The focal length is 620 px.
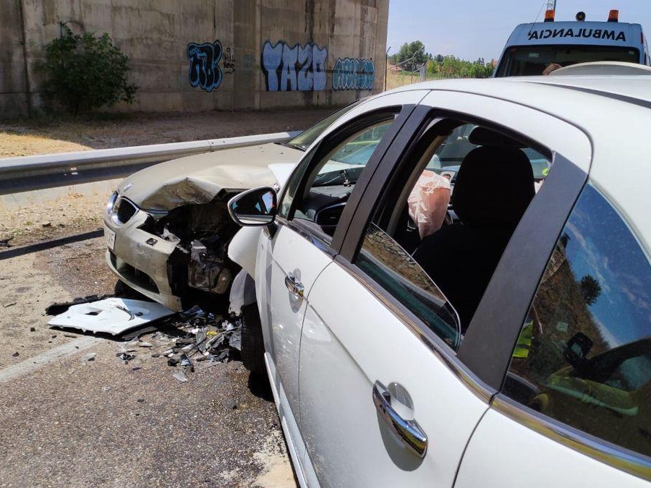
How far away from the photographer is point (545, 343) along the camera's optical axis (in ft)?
4.43

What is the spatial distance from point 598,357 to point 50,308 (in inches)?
176

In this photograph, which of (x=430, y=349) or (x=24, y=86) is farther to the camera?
(x=24, y=86)

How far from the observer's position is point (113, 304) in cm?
492

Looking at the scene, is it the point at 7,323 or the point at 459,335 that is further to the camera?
the point at 7,323

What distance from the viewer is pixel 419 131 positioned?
2.12 m

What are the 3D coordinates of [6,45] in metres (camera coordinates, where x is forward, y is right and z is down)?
(14.72, -7.45, -4.65)

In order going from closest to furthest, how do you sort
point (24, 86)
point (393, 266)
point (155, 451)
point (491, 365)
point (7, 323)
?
point (491, 365) < point (393, 266) < point (155, 451) < point (7, 323) < point (24, 86)

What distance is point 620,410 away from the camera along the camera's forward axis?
1167 mm

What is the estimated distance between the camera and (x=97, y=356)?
420 centimetres

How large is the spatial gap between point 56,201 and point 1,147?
4968mm

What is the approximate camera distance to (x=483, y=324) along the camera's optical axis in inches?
56.7

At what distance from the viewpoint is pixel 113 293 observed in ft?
17.3

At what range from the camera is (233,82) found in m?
22.0

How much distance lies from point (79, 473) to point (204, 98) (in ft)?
62.1

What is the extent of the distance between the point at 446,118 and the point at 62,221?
20.4 ft

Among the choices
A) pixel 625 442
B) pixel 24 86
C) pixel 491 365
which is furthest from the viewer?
pixel 24 86

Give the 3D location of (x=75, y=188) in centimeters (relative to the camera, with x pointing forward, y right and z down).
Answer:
(833, -331, -74)

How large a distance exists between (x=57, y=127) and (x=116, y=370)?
12409 mm

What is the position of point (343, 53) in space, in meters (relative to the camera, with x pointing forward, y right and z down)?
(28.16, 0.84, -8.63)

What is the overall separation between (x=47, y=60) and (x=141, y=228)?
12894 millimetres

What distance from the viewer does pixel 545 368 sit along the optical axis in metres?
1.32

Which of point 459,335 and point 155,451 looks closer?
point 459,335
